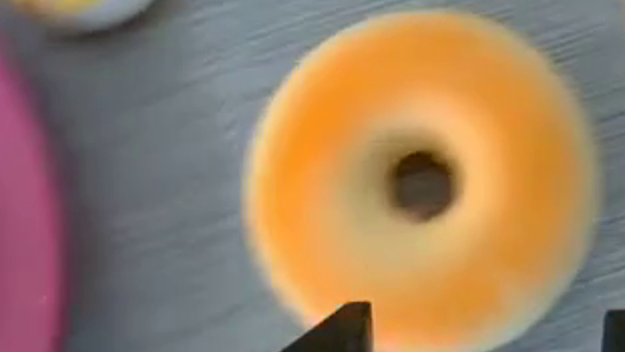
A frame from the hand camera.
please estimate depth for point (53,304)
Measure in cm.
About 17.2 cm.

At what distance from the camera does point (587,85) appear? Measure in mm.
About 173 mm.

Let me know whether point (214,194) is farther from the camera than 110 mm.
Yes.

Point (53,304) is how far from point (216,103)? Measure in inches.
About 2.7 in.

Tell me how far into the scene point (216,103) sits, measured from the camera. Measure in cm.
About 19.5 cm.

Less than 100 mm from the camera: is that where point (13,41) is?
No.

